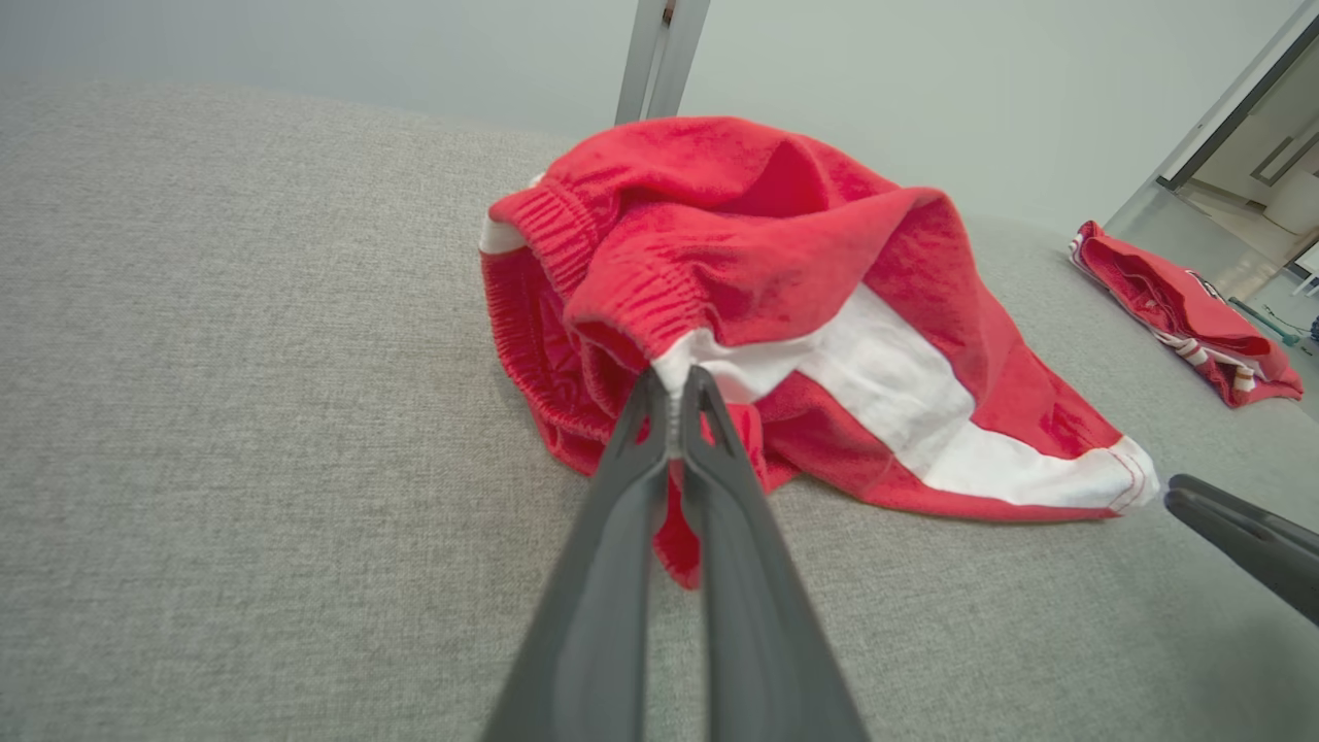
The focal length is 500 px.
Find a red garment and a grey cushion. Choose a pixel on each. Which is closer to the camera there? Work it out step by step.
Red garment: pixel (707, 245), depth: about 11.1 cm
Grey cushion: pixel (291, 498), depth: about 13.9 cm
Compare the depths: 11.1 < 13.9
Closer: red garment
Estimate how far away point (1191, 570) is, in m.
0.220
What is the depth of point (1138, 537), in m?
0.222
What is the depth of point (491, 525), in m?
0.149
